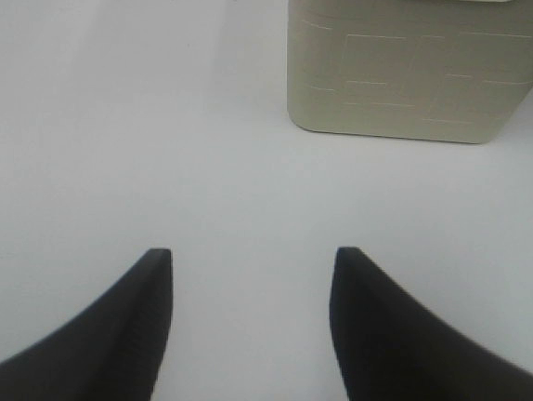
Forward distance along the tool axis, fingertips to the beige bin located at (400, 58)?
Answer:
0.255 m
how much to move the arm left or right and up or down so it lines up with the beige bin located at (400, 58)
Answer:
right 0.118 m, up 0.019 m
